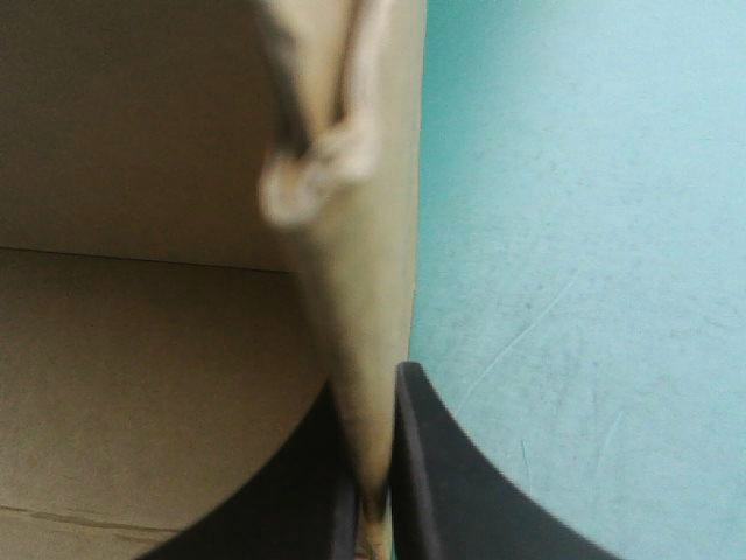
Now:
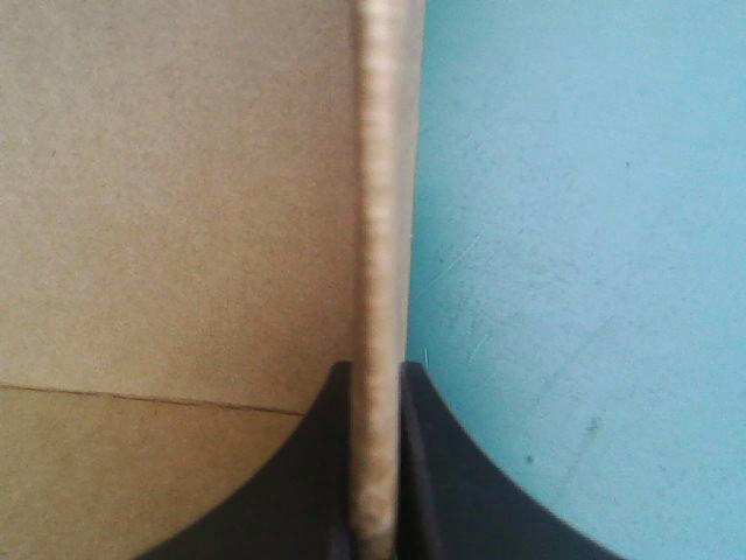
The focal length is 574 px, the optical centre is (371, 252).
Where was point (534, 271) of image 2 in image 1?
[678, 306]
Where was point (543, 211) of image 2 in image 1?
[671, 227]
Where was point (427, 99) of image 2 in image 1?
[487, 106]
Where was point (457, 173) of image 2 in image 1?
[539, 185]
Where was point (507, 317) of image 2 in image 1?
[652, 376]
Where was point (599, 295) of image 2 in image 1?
out of view
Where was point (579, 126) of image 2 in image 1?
[694, 127]
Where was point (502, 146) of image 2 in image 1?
[596, 152]
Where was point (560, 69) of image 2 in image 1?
[651, 71]
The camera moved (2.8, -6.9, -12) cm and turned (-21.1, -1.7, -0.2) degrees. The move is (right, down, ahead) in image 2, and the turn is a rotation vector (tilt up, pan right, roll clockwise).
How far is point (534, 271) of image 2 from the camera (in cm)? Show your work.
Match in image 1: (678, 306)
Lens distortion: small
Corrected for the turn = (678, 306) rotated by (21.1, 1.7, 0.2) degrees = (712, 91)
Shift in y = 91 − 271 = -180 px
Pixels from centre = 91 − 252 = -161 px
Depth = (focal length × move down − pixels from centre × move ahead) / shift = (574 × (-6.9) − (-161) × (-12)) / (-180) = (-3960.6 − 1932) / (-180) = -5892.6 / (-180) = 32.7 cm
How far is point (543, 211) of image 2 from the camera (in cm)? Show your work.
Match in image 1: (671, 227)
Lens distortion: small
Corrected for the turn = (671, 227) rotated by (21.1, 1.7, 0.2) degrees = (722, 0)
Shift in y = 0 − 211 = -211 px
Pixels from centre = 0 − 252 = -252 px
Depth = (focal length × move down − pixels from centre × move ahead) / shift = (574 × (-6.9) − (-252) × (-12)) / (-211) = (-3960.6 − 3024) / (-211) = -6984.6 / (-211) = 33.1 cm
